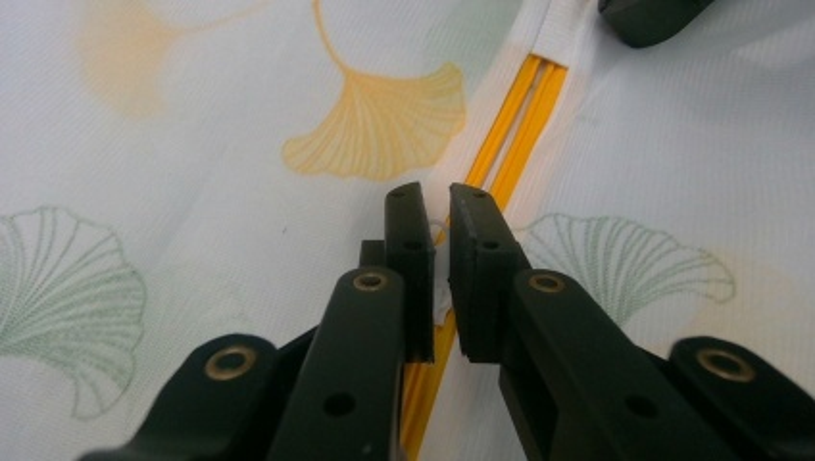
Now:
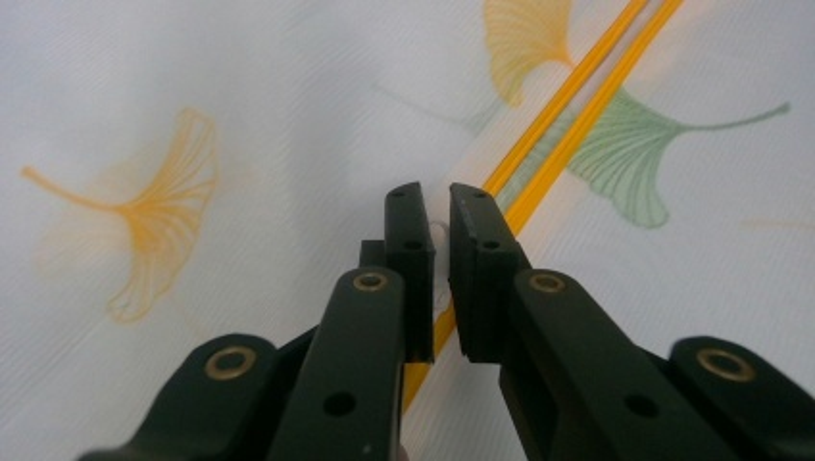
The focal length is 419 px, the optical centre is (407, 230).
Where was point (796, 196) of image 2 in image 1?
out of view
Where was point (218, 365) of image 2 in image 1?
on the gripper
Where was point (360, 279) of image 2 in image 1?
on the gripper
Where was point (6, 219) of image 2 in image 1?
out of view
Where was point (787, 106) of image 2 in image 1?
out of view
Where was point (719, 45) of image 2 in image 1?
out of view
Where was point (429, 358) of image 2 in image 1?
on the gripper
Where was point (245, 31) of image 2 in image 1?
out of view
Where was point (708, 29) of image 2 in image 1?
out of view
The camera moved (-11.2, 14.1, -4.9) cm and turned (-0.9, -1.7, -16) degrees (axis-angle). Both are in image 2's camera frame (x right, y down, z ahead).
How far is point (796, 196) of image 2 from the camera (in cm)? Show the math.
In image 1: out of view, so can't triangulate
Depth ~ 12.5 cm
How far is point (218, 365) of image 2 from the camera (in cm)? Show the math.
In image 1: it moves with the camera, so can't triangulate
Depth ~ 5.8 cm
